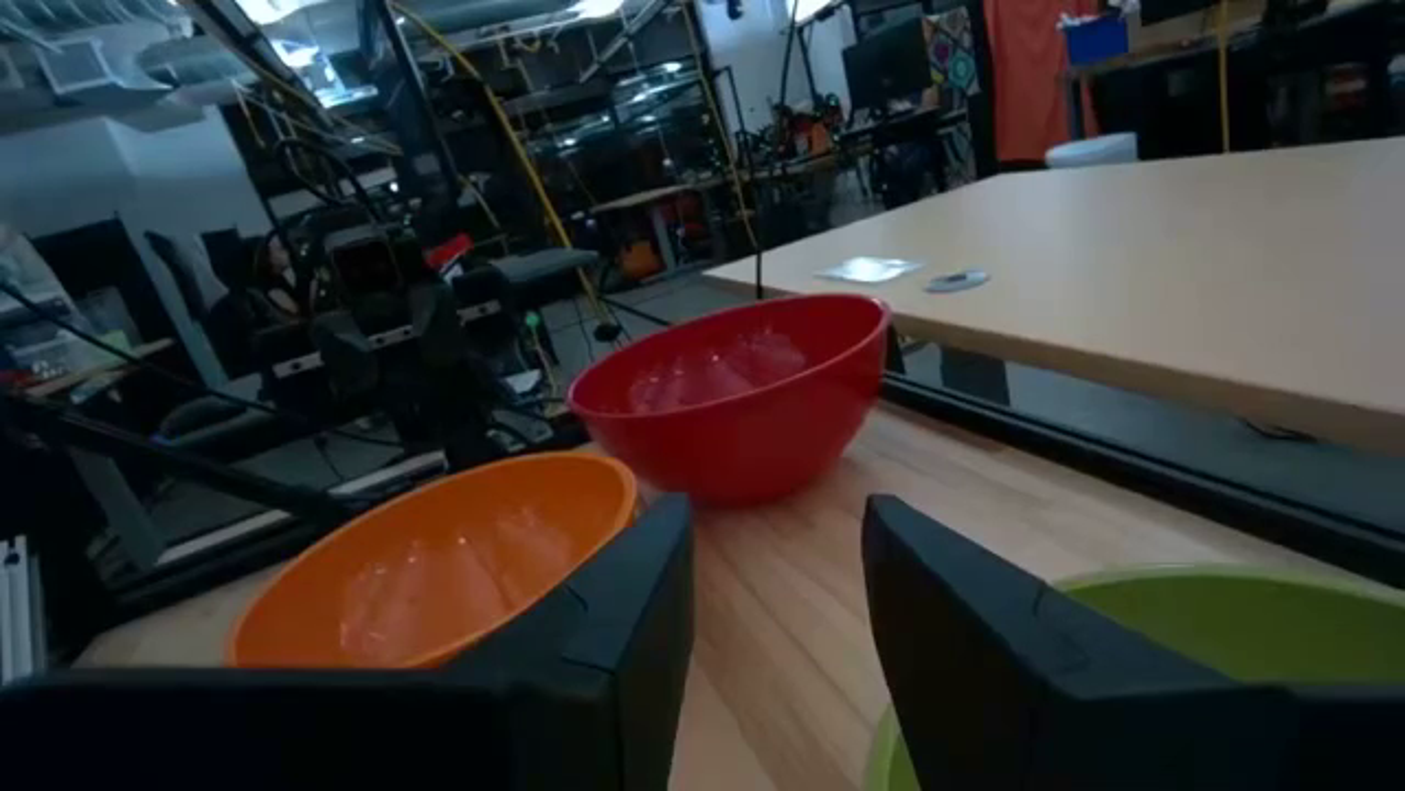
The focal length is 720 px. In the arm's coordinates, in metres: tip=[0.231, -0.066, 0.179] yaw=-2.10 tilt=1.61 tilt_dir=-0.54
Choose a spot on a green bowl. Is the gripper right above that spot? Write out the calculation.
Green bowl: at (1265, 625)
Spot straight below the gripper: below the image
Error right in the image ≈ 0.138 m
Error up in the image ≈ 0.095 m
Image right, in the arm's axes = (cos(yaw), sin(yaw)) = (cos(-2.10), sin(-2.10)) = (-0.505, -0.863)
Image up, in the arm's axes = (-sin(yaw), cos(yaw)) = (0.863, -0.505)
Move = error right × image right + error up × image up = 0.138 × (-0.505, -0.863) + 0.095 × (0.863, -0.505) = (0.012, -0.167) m
Target = tip + move = (0.231, -0.066) + (0.012, -0.167) = (0.243, -0.233) m
Distance to move = √(0.012² + (-0.167)²) = 0.167 m
Lined up (within 0.02 m)? 0.167 ≥ 0.02, so no
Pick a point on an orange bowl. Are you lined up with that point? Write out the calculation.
Orange bowl: at (431, 570)
Spot straight below the gripper: below the image
Error right in the image ≈ -0.229 m
Error up in the image ≈ 0.291 m
Image right, in the arm's axes = (cos(yaw), sin(yaw)) = (cos(-2.10), sin(-2.10)) = (-0.505, -0.863)
Image up, in the arm's axes = (-sin(yaw), cos(yaw)) = (0.863, -0.505)
Move = error right × image right + error up × image up = -0.229 × (-0.505, -0.863) + 0.291 × (0.863, -0.505) = (0.367, 0.051) m
Target = tip + move = (0.231, -0.066) + (0.367, 0.051) = (0.598, -0.015) m
Distance to move = √(0.367² + 0.051²) = 0.371 m
Lined up (within 0.02 m)? 0.371 ≥ 0.02, so no
